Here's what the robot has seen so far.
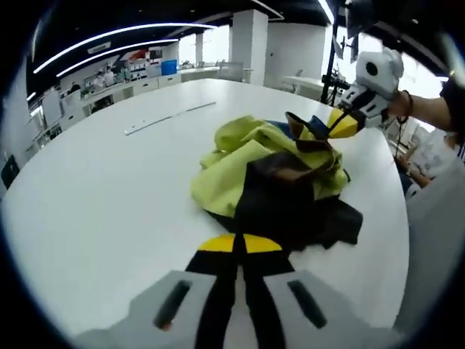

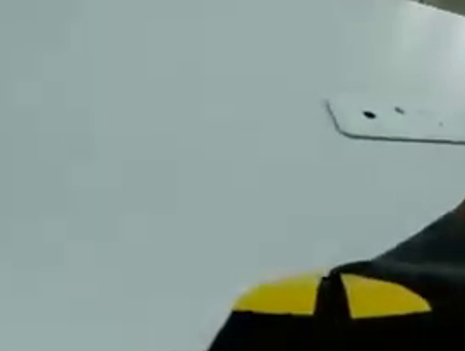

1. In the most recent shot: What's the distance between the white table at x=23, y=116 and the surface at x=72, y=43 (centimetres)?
12.2 centimeters.
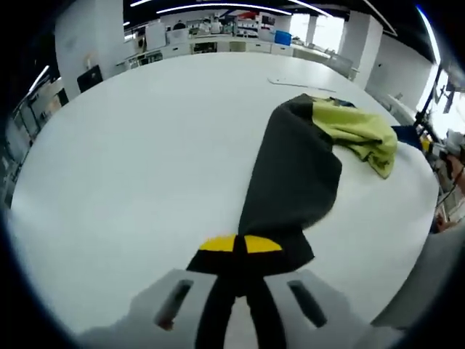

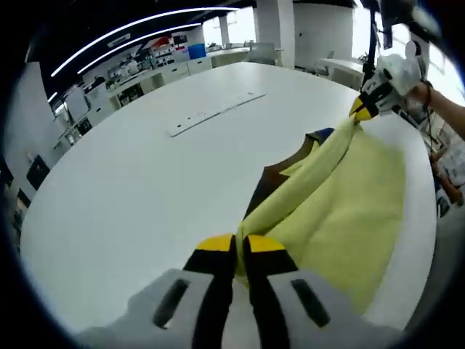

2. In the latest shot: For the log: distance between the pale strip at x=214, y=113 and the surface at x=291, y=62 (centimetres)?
427.7 centimeters.
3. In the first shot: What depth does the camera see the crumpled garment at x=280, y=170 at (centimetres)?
12.8 centimeters.
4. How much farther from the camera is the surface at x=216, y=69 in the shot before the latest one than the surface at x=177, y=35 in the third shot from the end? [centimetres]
12.4 centimeters.
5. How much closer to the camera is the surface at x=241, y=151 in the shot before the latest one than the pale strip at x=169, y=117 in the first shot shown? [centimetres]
15.7 centimeters.
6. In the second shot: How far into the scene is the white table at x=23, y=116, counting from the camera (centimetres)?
21.8 centimeters.
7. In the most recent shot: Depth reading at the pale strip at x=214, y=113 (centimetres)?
34.9 centimeters.
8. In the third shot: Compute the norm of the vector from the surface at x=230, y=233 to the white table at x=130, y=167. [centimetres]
17.5 centimeters.
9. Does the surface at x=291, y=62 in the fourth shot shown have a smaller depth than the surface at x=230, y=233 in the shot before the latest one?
No.
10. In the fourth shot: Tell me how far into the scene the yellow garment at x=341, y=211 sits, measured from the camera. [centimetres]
15.5 centimeters.
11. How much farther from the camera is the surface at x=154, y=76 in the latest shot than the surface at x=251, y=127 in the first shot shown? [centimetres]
153.9 centimeters.
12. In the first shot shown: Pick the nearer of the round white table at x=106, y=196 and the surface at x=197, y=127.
The round white table at x=106, y=196.
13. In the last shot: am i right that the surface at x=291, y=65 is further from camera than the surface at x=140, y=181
Yes.
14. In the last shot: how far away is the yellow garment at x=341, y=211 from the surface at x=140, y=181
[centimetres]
31.3 centimeters.
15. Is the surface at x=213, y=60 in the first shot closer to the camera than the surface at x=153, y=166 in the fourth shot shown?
No.
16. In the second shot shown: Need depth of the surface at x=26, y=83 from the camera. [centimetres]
24.9 centimeters.
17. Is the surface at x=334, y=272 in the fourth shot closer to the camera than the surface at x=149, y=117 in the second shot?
Yes.
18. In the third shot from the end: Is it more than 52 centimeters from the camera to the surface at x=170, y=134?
No.
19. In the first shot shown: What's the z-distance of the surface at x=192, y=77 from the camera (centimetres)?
252.6 centimeters.
